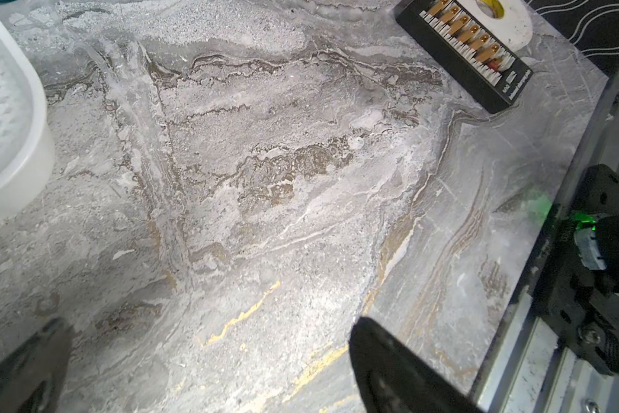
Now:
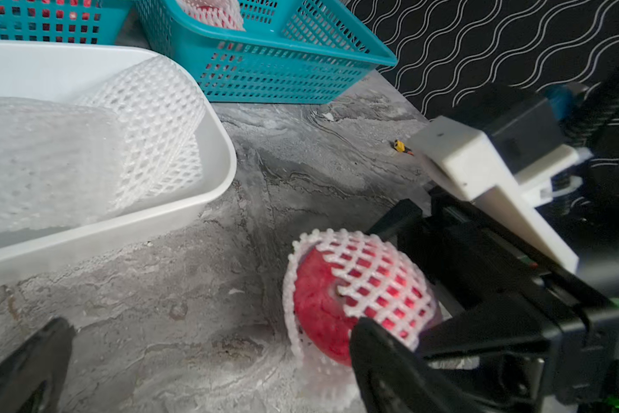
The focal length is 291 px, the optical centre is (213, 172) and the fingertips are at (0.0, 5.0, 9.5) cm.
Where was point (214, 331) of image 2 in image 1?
[98, 311]
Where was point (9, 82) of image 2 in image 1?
out of view
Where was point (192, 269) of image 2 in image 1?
[60, 247]
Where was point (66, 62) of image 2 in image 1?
out of view
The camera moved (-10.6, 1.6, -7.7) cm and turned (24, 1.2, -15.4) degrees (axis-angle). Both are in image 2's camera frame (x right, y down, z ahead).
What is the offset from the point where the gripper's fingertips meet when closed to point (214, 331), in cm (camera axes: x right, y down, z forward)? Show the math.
In image 1: (98, 311)
Lens distortion: small
With the camera's turn undone = (98, 311) rotated by (-24, -1.2, 15.4) degrees = (-16, 455)
Shift in x = -16 − 214 = -230 px
Pixels from centre = -16 − 213 = -229 px
Depth = (focal length × move right − pixels from centre × move ahead) / shift = (291 × (-10.6) − (-229) × (-7.7)) / (-230) = (-3084.6 − 1763.3) / (-230) = -4847.9 / (-230) = 21.1 cm
Right of the camera ≈ 0.1 cm
Down from the camera ≈ 10.9 cm
From the fingertips = (right, down, depth) − fingertips = (0.1, 10.9, 21.1) − (0.0, 5.0, 9.5) = (0.1, 5.9, 11.6) cm
If I closed now, would that point be between the fingertips? no
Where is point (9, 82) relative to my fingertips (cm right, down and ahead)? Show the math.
In image 1: out of view, so can't triangulate
Estimated depth ≈ 23.3 cm
Right of the camera ≈ -16.4 cm
Down from the camera ≈ -6.8 cm
From the fingertips = (right, down, depth) − fingertips = (-16.4, -6.8, 23.3) − (0.0, 5.0, 9.5) = (-16.4, -11.8, 13.8) cm
If I closed now, would that point be between the fingertips? no
